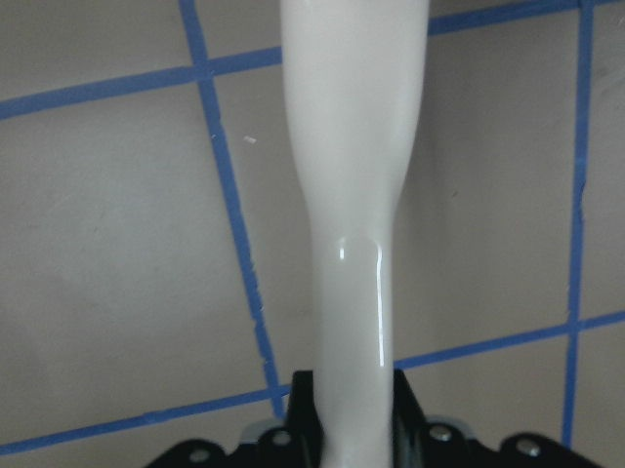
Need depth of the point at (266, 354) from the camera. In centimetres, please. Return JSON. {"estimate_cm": 34.2}
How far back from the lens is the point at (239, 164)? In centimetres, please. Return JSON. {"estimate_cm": 29.3}
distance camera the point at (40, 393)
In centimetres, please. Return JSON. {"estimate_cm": 33.1}
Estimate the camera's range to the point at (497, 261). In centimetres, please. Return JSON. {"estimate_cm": 33.9}
